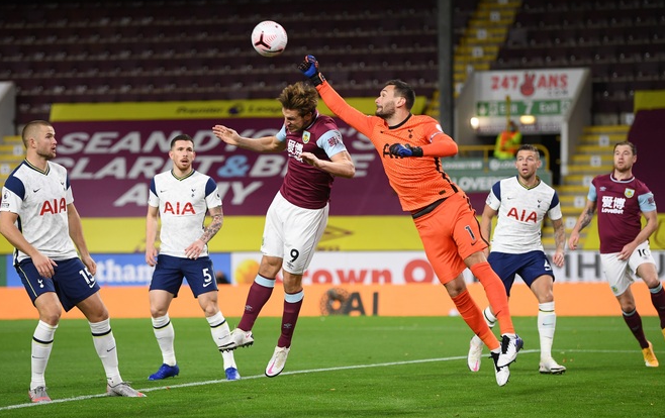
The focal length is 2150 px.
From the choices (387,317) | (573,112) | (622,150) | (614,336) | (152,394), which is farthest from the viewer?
(573,112)

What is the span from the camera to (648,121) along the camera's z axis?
54.8 meters

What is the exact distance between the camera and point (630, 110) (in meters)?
57.7

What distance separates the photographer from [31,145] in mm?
18327

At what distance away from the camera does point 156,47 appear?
215 ft

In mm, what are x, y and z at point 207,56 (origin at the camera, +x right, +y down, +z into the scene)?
(-3748, -4598, 64501)

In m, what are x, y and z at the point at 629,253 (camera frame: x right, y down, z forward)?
(3.37, 0.51, 24.39)

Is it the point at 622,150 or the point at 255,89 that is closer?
the point at 622,150

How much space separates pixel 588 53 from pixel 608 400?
41991mm

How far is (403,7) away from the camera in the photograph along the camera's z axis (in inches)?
2545

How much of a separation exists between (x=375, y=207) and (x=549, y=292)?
3213cm

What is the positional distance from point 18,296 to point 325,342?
1426cm

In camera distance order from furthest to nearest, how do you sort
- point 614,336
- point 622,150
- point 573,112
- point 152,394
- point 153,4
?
point 153,4
point 573,112
point 614,336
point 622,150
point 152,394

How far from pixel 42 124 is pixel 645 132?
37537 mm

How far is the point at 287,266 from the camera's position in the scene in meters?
19.7

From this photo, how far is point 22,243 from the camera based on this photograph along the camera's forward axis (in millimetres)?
17530

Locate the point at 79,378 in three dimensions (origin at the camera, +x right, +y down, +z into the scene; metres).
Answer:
(-2.62, 1.75, 22.22)

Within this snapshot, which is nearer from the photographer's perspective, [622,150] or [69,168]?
[622,150]

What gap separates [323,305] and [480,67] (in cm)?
1970

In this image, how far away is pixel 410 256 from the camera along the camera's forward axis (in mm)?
48688

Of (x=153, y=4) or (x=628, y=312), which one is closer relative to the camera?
(x=628, y=312)

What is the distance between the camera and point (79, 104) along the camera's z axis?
207 ft

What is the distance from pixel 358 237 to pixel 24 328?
16.7m
